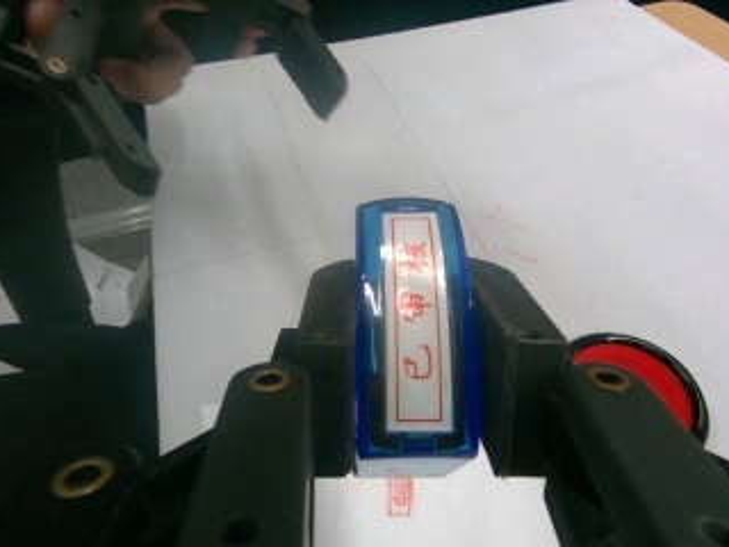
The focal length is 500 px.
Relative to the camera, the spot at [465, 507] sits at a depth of 21.2 centimeters.
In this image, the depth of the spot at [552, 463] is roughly 7.3 centimeters.
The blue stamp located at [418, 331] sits 8.3 centimeters from the camera.
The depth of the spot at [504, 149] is 36.8 centimeters.
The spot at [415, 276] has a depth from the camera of 8.6 centimeters.
